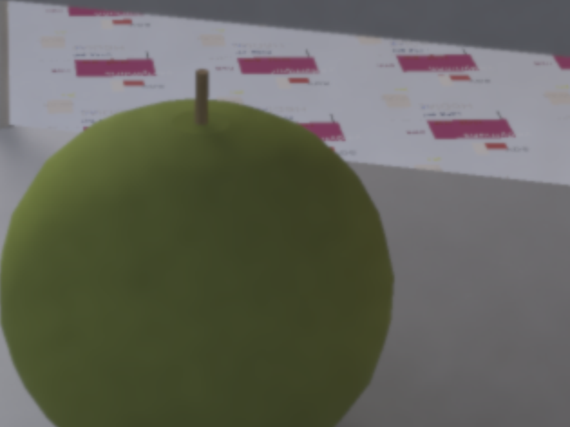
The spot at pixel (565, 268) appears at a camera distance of 51.3 centimetres.
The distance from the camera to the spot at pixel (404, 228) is 52.8 centimetres.
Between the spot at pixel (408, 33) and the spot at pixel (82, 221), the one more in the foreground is the spot at pixel (408, 33).
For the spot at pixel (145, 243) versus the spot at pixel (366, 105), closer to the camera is the spot at pixel (145, 243).
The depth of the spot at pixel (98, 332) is 39.1 centimetres.
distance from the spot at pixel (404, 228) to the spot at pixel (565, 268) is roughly 4.1 centimetres
